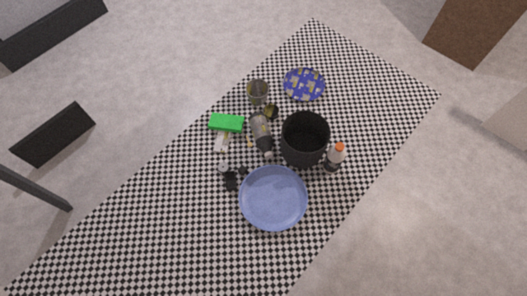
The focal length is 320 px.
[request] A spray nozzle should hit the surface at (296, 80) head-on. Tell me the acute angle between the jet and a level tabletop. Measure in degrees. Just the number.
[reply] 90
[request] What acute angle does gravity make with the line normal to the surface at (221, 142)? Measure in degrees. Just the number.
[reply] 0
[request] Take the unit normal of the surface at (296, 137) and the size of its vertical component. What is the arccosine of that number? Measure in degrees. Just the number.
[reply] 1
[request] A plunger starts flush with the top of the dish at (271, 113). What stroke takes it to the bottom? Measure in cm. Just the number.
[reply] 2.2
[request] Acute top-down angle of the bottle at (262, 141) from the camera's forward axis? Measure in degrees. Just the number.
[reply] 16
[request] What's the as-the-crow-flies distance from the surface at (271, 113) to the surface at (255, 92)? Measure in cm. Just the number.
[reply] 11.5
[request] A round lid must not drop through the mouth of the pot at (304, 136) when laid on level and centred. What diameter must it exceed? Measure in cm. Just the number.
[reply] 16.2
